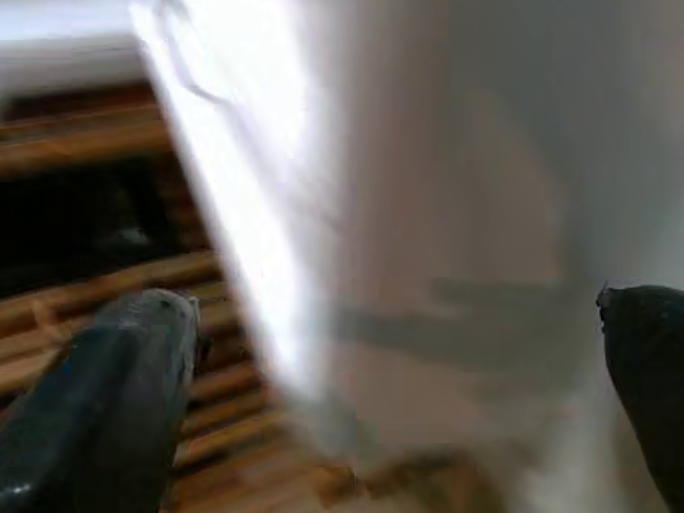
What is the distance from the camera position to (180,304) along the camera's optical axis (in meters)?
0.094

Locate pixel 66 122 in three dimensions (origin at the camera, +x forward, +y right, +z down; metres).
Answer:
(0.342, -0.157, -0.076)

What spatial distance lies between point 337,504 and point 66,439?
0.882 metres

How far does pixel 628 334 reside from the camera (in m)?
0.089

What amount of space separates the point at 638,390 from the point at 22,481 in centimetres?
8.0

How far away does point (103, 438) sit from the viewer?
0.213ft

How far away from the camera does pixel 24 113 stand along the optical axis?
0.334 meters

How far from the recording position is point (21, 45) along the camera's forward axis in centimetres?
30.6

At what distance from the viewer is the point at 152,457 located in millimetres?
79

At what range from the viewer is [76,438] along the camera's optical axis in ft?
0.203

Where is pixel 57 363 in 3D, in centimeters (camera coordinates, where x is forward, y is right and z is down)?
(7.2, -3.4, 1.3)

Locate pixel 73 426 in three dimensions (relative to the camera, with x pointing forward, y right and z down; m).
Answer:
(0.062, -0.028, 0.017)

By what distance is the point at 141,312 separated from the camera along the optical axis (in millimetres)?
84

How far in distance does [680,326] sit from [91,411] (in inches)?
2.85

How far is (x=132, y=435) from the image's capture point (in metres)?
0.072
